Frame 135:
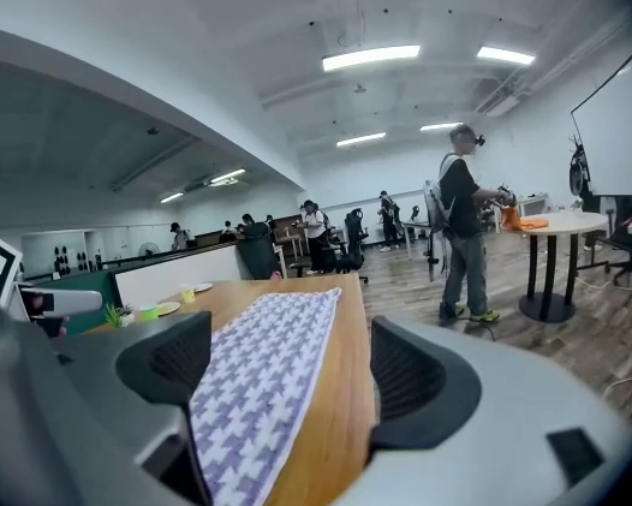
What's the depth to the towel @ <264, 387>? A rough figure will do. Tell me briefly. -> Maybe 0.3 m.
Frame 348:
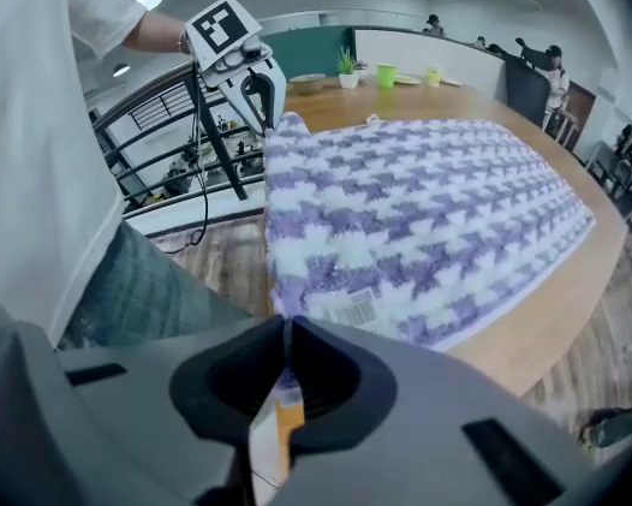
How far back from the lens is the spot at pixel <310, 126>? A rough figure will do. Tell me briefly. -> I'd estimate 0.3 m.
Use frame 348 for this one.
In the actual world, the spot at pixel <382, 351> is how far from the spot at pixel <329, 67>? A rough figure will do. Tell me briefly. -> Just about 0.9 m.
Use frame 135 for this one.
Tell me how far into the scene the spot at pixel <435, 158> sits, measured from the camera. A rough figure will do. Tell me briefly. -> Depth: 4.5 m.
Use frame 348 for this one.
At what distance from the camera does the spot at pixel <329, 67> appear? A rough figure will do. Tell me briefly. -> It's 0.5 m away.
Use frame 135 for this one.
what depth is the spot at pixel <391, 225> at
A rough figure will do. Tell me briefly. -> Somewhere near 4.7 m.
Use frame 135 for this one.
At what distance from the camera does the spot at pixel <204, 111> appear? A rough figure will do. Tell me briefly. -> 1.2 m.
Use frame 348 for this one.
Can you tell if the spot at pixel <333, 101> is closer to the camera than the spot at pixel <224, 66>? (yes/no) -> no
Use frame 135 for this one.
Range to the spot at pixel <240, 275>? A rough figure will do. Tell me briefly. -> 1.6 m, roughly.
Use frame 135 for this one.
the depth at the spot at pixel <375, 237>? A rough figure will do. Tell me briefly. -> About 5.3 m from the camera.
